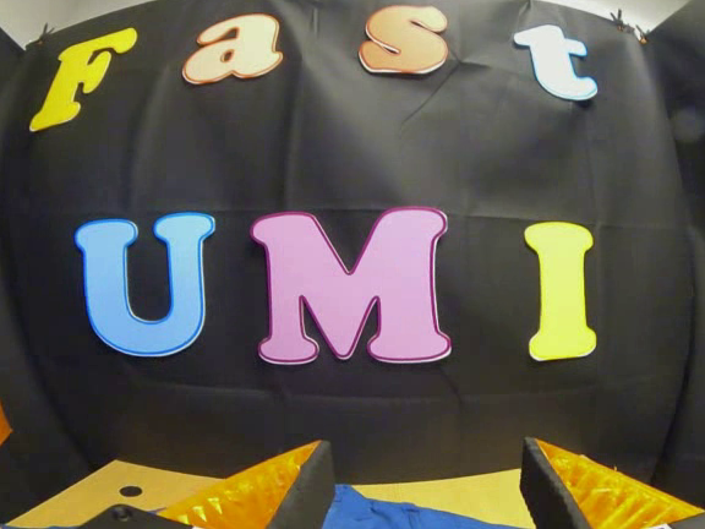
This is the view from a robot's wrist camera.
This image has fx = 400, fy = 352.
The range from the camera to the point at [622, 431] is 0.686 meters.
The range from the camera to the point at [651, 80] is 0.766 meters.
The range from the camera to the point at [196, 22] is 0.736 meters.
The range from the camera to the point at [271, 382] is 0.717 meters.
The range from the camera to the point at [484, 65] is 0.754 meters.
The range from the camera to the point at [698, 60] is 0.611 meters.
